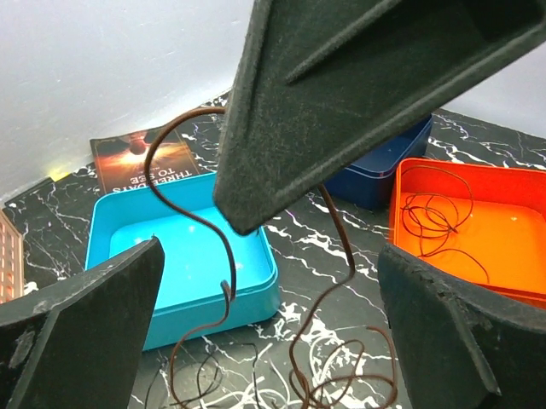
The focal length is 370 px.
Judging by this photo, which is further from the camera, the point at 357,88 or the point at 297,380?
the point at 297,380

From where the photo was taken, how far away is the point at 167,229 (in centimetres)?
47.3

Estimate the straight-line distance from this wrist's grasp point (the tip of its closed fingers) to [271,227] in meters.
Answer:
0.32

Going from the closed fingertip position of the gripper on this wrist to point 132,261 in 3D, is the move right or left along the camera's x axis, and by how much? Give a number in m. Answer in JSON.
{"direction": "left", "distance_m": 0.044}

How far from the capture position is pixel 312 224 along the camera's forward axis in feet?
1.54

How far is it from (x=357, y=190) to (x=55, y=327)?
426 millimetres

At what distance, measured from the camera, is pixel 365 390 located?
316 mm

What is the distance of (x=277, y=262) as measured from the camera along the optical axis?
42.5 centimetres

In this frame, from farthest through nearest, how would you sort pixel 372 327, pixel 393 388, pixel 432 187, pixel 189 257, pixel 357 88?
pixel 432 187, pixel 189 257, pixel 372 327, pixel 393 388, pixel 357 88

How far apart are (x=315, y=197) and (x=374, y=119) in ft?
1.40

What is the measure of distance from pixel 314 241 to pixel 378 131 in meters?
0.37

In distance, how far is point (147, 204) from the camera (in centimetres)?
46.9

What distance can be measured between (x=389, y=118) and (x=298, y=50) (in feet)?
0.08

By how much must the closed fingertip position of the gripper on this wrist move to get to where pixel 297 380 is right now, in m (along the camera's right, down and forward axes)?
(0.024, 0.138, 0.176)

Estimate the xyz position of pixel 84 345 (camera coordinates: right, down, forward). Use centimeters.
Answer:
(-4.7, 3.5, 9.0)

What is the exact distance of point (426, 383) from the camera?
0.340 feet

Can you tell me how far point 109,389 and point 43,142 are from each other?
571mm

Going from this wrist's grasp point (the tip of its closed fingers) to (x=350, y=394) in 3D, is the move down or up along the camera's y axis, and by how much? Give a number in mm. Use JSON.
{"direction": "down", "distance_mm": 145}

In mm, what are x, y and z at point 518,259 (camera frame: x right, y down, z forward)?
(273, 61, 406)

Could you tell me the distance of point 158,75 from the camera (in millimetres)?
662

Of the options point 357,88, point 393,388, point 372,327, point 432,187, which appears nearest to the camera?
point 357,88

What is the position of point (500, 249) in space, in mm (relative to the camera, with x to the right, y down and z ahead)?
(260, 51, 418)

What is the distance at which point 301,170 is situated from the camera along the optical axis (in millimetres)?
84

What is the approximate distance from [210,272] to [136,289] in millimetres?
300

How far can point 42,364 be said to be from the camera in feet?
0.24

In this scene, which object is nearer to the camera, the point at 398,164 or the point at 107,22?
the point at 398,164

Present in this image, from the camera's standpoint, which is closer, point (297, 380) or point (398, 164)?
point (297, 380)
